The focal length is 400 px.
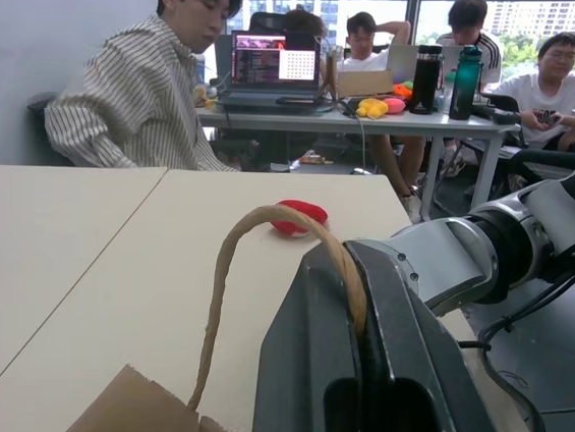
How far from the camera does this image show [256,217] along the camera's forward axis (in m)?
0.10

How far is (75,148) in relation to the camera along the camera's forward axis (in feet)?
2.86

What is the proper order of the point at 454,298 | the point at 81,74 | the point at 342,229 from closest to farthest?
1. the point at 454,298
2. the point at 342,229
3. the point at 81,74

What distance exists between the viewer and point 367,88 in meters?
1.23

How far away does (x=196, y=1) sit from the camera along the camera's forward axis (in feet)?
3.13

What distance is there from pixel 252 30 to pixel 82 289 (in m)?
1.03

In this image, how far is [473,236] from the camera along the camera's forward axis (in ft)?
0.88

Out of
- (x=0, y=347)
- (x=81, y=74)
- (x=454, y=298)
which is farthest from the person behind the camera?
(x=81, y=74)

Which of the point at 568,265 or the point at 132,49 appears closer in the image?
the point at 568,265

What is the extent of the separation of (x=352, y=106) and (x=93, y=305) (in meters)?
0.93

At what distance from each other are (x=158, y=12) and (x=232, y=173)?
0.49 meters

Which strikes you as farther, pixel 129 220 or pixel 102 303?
pixel 129 220

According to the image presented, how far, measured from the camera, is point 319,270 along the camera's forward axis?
73mm

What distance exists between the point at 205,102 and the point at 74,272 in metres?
0.87

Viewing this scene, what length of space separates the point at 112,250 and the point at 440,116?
985 mm

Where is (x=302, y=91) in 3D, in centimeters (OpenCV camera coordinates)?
(4.8, -39.1, 126.0)

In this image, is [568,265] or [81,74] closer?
[568,265]

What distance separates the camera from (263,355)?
6.4 cm

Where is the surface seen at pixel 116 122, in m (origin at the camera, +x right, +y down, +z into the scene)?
(-0.393, -0.215, 0.931)

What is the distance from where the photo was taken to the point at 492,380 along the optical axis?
32.6 centimetres

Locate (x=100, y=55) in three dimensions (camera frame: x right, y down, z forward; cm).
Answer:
(-42.9, -36.8, 92.7)

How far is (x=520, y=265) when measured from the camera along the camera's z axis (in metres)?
0.28
